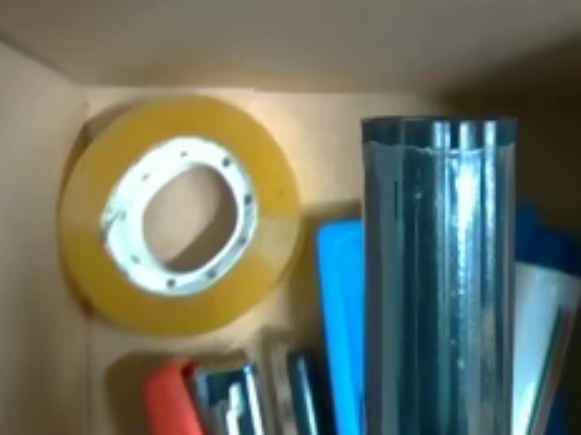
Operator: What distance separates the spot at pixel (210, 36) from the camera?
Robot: ~17 centimetres
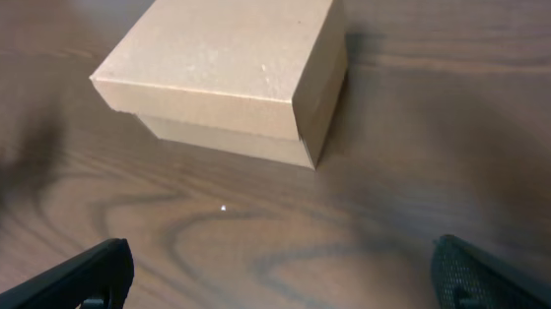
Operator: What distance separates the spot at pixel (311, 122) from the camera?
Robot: ~26 centimetres
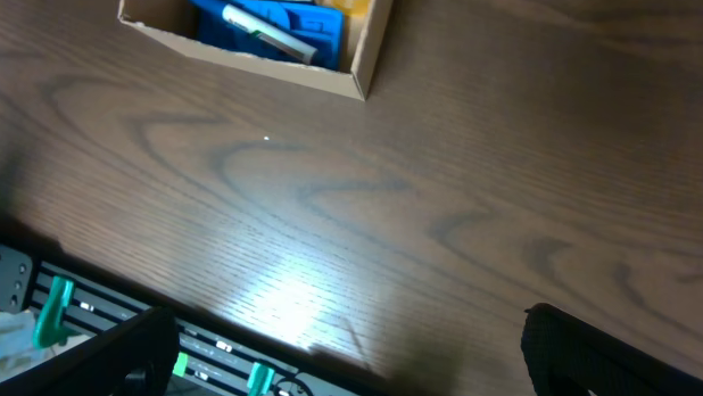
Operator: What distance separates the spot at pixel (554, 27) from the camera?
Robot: ~34 centimetres
